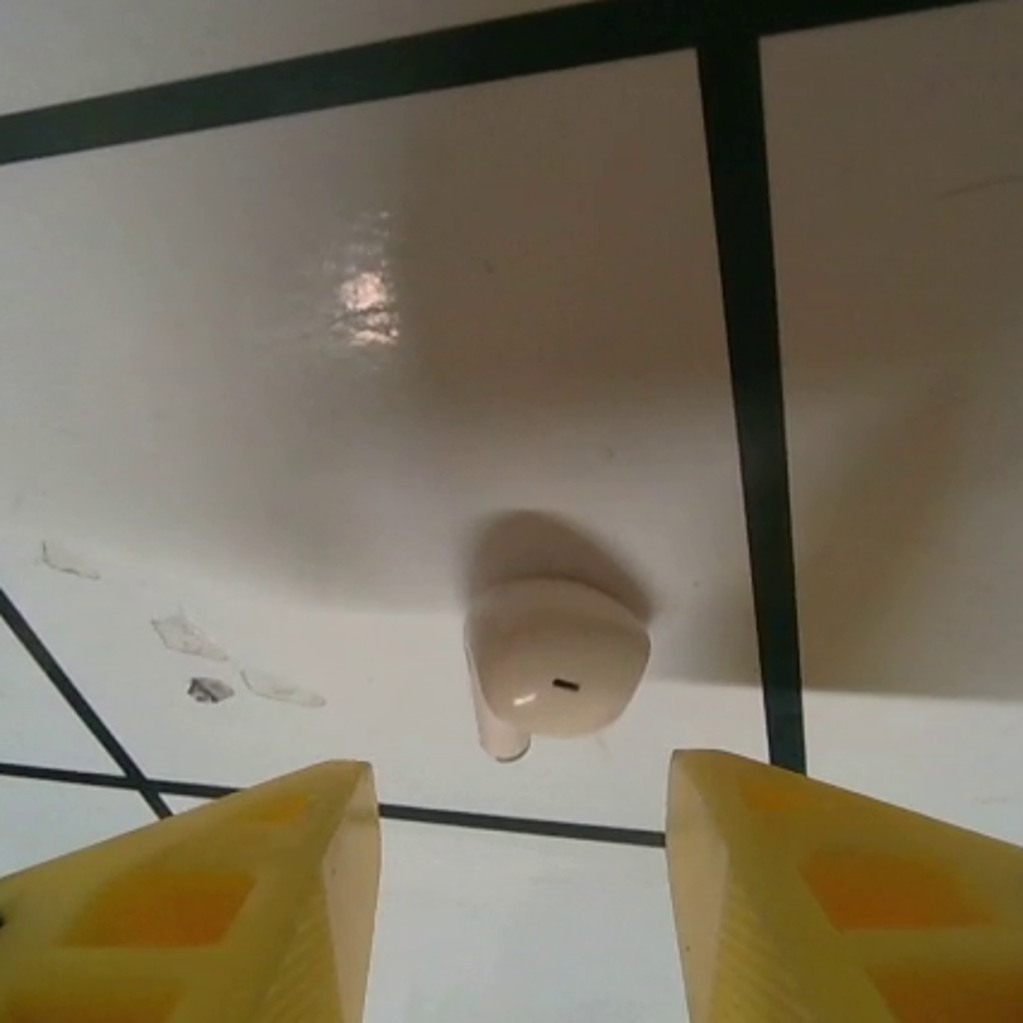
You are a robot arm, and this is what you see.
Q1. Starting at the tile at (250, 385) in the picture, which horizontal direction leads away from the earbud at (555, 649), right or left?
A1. left

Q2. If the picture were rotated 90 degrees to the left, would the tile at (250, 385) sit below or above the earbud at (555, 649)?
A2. below

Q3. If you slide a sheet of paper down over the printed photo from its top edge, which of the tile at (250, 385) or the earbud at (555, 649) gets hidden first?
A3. the tile

